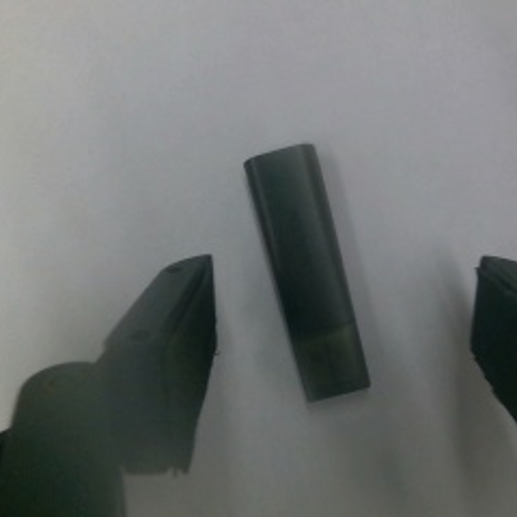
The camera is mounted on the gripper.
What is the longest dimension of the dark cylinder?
Best guess, 6.2cm.
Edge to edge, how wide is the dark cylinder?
Maybe 1.7cm.
